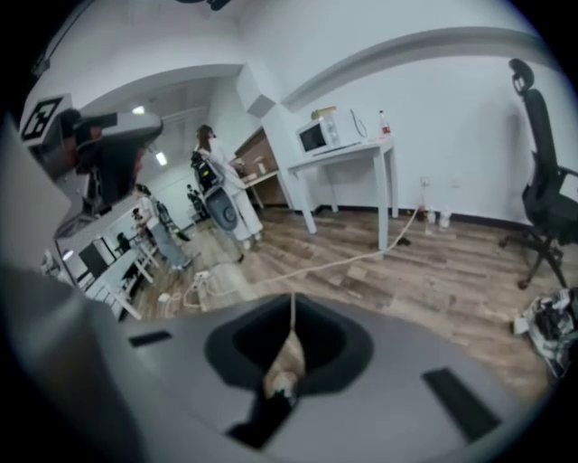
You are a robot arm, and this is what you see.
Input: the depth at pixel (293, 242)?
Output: 4.9 feet
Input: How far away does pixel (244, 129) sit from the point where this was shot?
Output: 6.6 feet
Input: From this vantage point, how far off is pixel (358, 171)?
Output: 4.2 feet
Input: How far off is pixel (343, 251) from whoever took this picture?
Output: 3.6 feet
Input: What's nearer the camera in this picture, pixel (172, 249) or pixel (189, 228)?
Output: Pixel (172, 249)
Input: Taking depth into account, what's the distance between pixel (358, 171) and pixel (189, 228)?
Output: 22.8 feet
